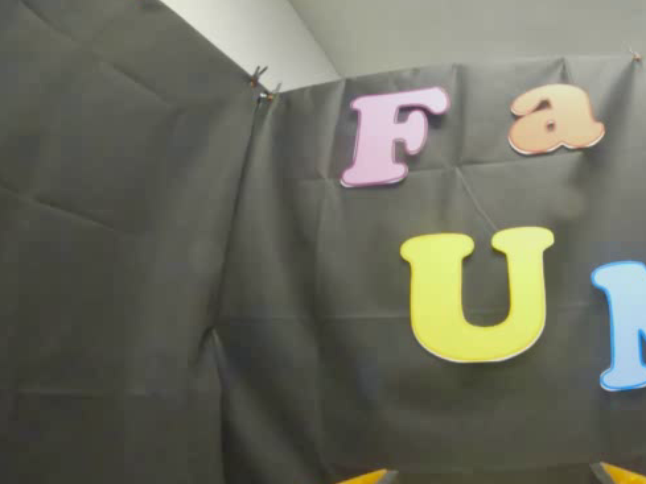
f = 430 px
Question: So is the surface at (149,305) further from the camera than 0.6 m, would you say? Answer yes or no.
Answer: Yes

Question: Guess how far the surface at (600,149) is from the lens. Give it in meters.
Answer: 0.873 m

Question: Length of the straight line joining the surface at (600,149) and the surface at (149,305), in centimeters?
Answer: 121.4 cm

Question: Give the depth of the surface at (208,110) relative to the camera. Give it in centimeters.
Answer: 130.4 cm

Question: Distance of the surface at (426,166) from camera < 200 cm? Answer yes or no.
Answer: Yes

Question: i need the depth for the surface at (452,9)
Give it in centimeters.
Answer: 218.3 cm

